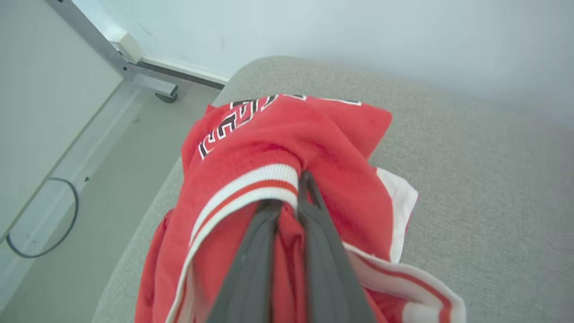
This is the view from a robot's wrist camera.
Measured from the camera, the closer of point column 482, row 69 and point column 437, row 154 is point column 437, row 154.
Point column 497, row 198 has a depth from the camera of 24 centimeters.
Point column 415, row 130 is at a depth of 28 centimeters.
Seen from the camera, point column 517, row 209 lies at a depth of 23 centimeters.
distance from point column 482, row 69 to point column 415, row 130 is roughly 22 centimeters
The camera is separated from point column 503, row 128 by 28 centimeters.
